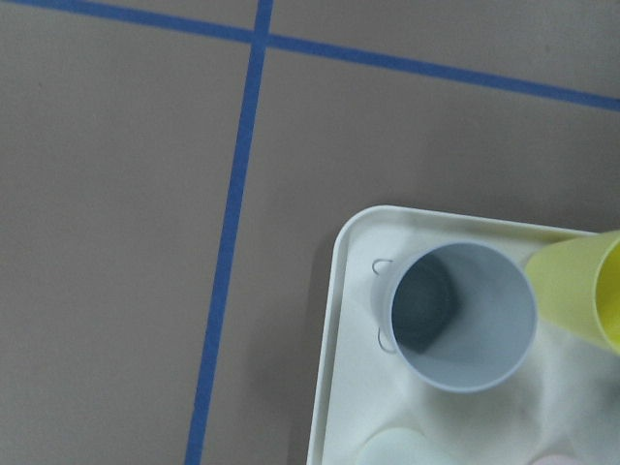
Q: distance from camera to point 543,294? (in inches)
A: Around 11.2 in.
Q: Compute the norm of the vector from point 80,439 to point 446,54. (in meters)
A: About 0.352 m, straight-line.
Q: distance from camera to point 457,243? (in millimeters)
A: 227 mm.
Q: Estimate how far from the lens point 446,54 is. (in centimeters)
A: It's roughly 31.7 cm from the lens.
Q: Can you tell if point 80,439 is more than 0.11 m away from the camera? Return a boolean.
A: True
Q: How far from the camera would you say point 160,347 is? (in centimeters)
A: Its depth is about 28.9 cm.
